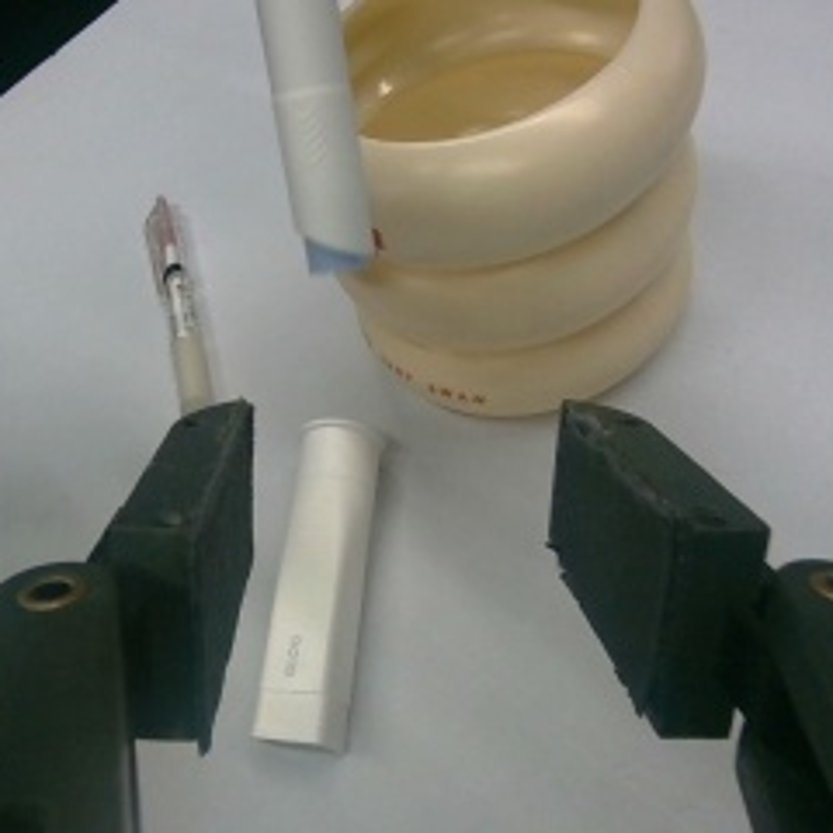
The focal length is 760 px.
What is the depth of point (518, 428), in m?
0.228
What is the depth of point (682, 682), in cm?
7.5
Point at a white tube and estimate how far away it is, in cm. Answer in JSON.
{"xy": [300, 716], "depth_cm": 18.3}
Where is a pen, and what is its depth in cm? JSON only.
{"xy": [164, 237], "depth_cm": 32.6}
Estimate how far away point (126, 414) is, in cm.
28.6
